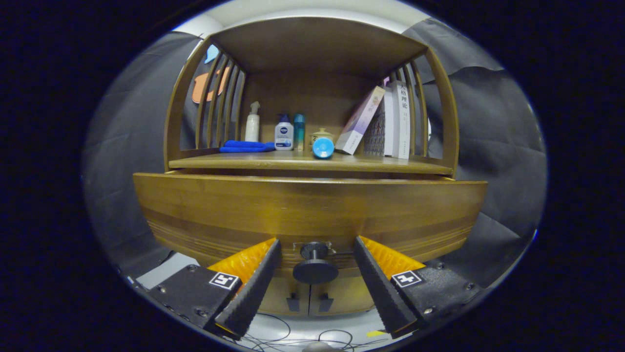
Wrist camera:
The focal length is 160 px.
* **more distant of the point at (x=391, y=154) / the drawer near (x=307, y=209):** the point at (x=391, y=154)
* **more distant of the point at (x=242, y=119) / the point at (x=184, y=171):** the point at (x=242, y=119)
* **more distant of the point at (x=417, y=192) / the knob near (x=315, y=266):** the point at (x=417, y=192)
* **more distant of the point at (x=312, y=132) / the point at (x=371, y=110):** the point at (x=312, y=132)
* **depth at the point at (x=385, y=190):** 14.0 cm
* **d(the knob near (x=315, y=266), the drawer near (x=307, y=209)):** 5.9 cm
